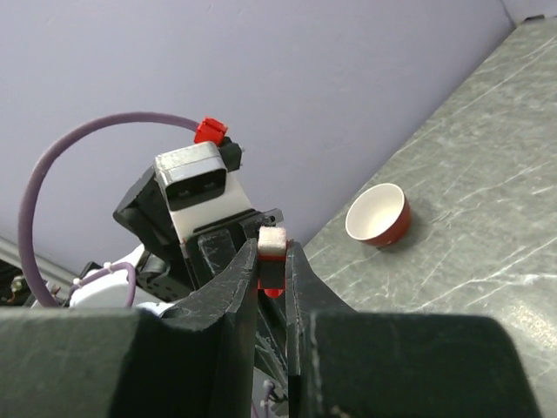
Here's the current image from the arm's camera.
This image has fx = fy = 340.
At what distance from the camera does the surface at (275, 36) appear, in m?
about 0.630 meters
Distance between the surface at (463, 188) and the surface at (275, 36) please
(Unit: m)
about 0.429 meters
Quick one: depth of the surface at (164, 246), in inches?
about 12.5 inches
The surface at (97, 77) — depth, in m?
about 0.582 meters
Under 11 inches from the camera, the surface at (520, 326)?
no
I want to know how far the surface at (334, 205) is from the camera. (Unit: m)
about 0.793 meters
